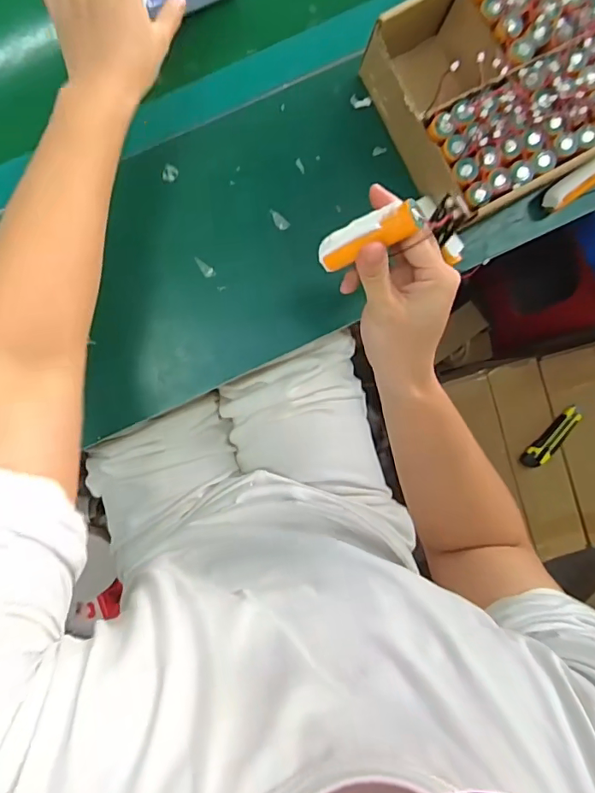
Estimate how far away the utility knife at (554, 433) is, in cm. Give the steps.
Edges: (524, 466), (579, 412)
Physical size across the line of sight ~ 14.6 cm
Size in the image = sqrt((579 - 524)**2 + (466 - 412)**2) = 77 px
Focal length ~ 490 px
Distance from the camera = focal length * physical size / size in the image = 490 * 14.6 / 77 = 92.9 cm
